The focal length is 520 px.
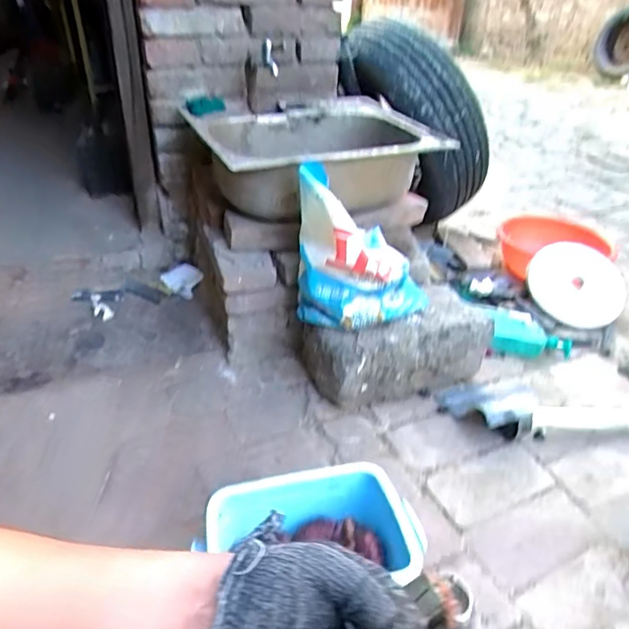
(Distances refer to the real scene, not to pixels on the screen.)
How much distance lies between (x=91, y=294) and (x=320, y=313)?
699 millimetres

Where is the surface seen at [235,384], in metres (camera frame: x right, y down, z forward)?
(-0.178, 0.158, 1.174)

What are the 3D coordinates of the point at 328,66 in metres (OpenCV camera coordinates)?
(0.038, -0.664, 1.396)

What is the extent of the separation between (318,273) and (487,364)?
19.55 inches

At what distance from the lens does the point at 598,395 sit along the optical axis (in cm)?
112.3

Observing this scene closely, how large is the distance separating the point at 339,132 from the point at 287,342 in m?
0.54

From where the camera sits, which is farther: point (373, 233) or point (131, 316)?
point (131, 316)

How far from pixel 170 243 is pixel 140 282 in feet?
0.46

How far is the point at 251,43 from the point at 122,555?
1260mm

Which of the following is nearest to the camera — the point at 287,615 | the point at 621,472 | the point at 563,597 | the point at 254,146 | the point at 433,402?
the point at 287,615

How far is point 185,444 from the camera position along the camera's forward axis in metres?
1.02

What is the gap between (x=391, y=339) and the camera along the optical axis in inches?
40.04

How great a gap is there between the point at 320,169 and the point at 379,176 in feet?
0.48

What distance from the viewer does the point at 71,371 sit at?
3.825 feet

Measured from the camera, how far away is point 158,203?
146.6cm

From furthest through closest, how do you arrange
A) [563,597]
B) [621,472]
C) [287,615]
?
[621,472] > [563,597] > [287,615]

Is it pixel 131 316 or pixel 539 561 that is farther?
pixel 131 316

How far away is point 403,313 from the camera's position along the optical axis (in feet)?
3.46

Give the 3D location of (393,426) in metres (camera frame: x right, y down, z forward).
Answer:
(0.162, 0.229, 1.066)

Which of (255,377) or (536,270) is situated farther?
(536,270)

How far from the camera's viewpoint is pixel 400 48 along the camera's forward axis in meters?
1.33

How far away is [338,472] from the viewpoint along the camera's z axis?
0.78 meters

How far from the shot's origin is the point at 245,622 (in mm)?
276
